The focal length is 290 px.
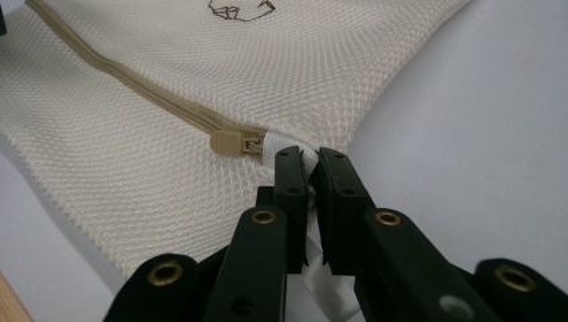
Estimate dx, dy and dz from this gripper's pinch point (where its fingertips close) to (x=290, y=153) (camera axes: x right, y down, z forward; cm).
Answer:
(-0.7, -0.9, -1.7)

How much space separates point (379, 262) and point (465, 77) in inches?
6.35

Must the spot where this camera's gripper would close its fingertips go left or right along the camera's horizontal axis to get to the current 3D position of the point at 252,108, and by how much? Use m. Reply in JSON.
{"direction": "left", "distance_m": 0.022}

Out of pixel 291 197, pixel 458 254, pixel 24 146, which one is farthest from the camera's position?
pixel 24 146

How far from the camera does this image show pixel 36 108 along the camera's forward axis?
0.570ft

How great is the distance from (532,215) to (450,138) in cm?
4.8

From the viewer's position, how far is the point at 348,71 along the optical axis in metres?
0.14

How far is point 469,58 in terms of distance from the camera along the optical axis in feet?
0.60

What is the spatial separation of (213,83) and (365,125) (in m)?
0.09

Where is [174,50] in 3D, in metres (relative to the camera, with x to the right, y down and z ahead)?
(-0.072, -0.074, 0.193)

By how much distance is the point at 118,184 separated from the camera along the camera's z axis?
13.0 cm

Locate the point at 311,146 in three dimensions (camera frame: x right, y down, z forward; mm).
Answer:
(10, -5, 103)

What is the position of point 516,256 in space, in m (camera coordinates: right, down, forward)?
(0.096, 0.039, 0.118)

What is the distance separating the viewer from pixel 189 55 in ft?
0.62

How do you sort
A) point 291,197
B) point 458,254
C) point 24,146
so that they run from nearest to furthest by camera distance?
point 291,197
point 458,254
point 24,146

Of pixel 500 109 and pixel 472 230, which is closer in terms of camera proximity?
pixel 472 230

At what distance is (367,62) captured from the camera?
14.9 centimetres

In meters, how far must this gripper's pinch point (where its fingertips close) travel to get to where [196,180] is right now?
0.05

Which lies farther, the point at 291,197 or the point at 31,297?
the point at 31,297

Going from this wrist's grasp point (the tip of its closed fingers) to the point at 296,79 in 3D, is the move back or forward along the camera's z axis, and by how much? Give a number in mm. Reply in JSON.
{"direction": "forward", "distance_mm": 39}

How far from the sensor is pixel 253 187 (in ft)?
0.37

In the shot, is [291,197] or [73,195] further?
[73,195]

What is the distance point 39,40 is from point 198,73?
0.433ft

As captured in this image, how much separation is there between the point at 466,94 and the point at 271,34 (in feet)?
0.42

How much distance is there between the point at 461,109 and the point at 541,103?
44 mm

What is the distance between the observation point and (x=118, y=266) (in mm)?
100

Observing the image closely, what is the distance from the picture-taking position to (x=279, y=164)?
89mm
